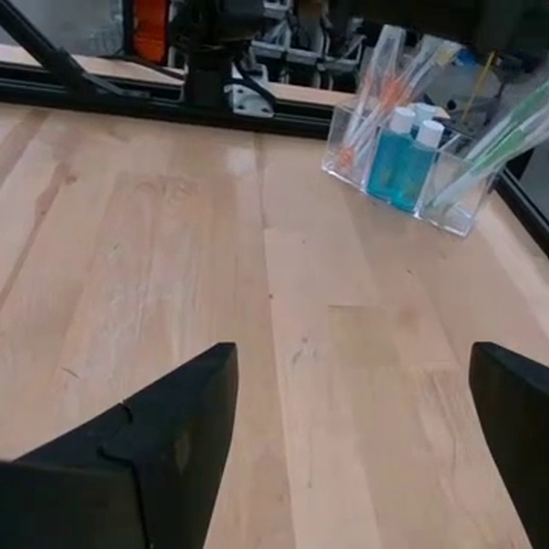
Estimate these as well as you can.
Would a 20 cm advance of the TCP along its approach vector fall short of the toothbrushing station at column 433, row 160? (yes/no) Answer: yes
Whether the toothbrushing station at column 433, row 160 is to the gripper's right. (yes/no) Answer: yes
